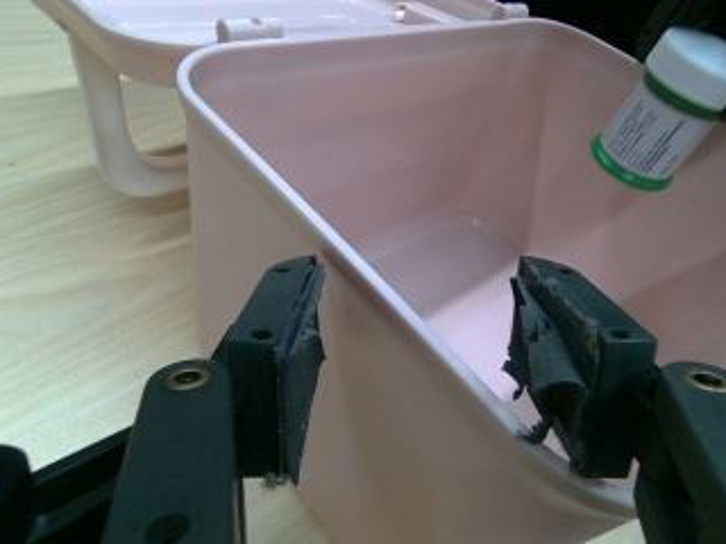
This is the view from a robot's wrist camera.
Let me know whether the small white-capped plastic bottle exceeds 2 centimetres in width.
yes

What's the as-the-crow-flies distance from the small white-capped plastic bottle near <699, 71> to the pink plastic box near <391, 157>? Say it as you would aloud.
thirteen centimetres

